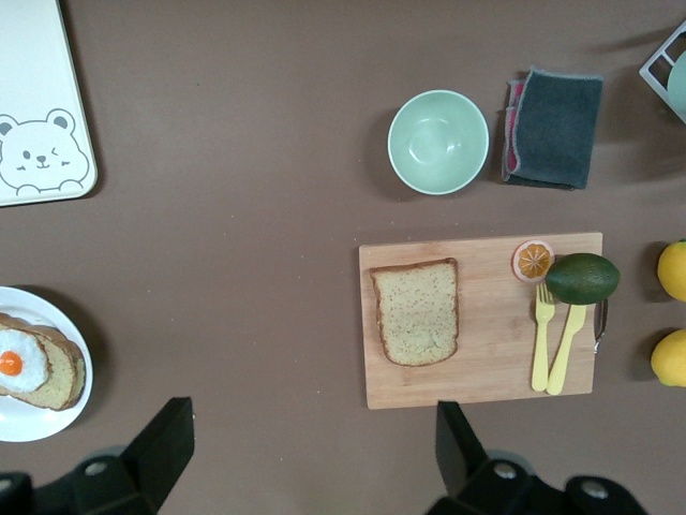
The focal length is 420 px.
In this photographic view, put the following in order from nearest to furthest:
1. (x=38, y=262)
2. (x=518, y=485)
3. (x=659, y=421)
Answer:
(x=518, y=485), (x=38, y=262), (x=659, y=421)

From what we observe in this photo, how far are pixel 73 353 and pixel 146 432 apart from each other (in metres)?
0.523

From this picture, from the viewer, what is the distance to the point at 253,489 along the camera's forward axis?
2.077 feet

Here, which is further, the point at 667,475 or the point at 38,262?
the point at 667,475

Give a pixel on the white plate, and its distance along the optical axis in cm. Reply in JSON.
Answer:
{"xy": [78, 402], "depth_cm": 56.6}

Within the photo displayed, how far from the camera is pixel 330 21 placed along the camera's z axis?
1.678ft

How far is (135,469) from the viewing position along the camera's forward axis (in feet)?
0.368

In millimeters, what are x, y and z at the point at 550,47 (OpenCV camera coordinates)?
(260, -268, 521)

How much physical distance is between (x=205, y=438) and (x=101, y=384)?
0.170 metres

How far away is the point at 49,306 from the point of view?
53.9cm

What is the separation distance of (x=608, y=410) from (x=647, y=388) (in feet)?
0.215

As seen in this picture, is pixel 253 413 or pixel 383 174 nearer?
pixel 383 174

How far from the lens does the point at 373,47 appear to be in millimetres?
518

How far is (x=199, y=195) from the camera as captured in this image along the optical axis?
54.9 centimetres

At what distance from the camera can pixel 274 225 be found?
0.558 metres

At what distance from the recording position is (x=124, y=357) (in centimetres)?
59.0

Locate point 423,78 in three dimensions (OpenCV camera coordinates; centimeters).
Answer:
(10.0, -23.0, 52.6)

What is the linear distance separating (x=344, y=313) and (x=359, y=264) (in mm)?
77
